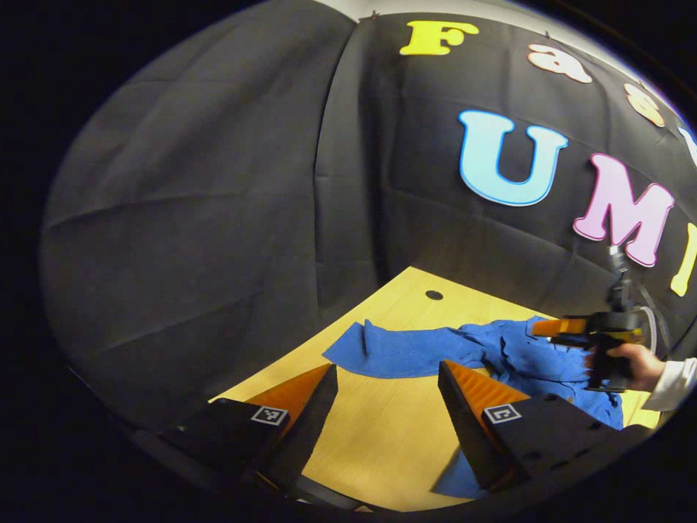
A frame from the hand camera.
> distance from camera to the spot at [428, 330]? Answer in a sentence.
The image puts the spot at [428, 330] at a depth of 48.1 centimeters.
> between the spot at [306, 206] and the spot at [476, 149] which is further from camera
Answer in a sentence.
Comparing the spot at [306, 206] with the spot at [476, 149], the object at greater depth is the spot at [306, 206].
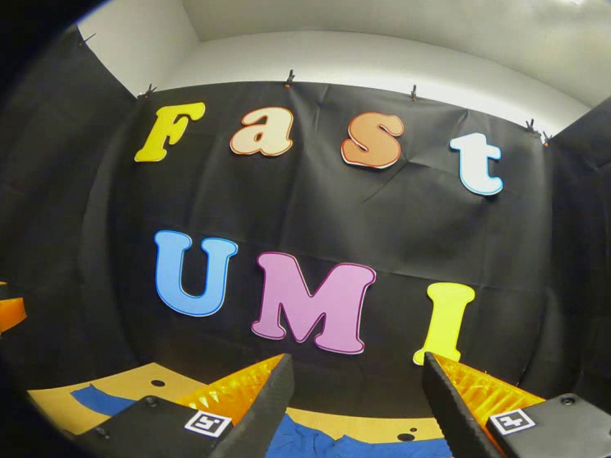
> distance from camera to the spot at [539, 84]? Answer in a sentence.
The image puts the spot at [539, 84] at a depth of 99.3 centimeters.
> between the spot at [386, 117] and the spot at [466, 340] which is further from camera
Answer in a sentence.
Comparing the spot at [386, 117] with the spot at [466, 340], the object at greater depth is the spot at [386, 117].
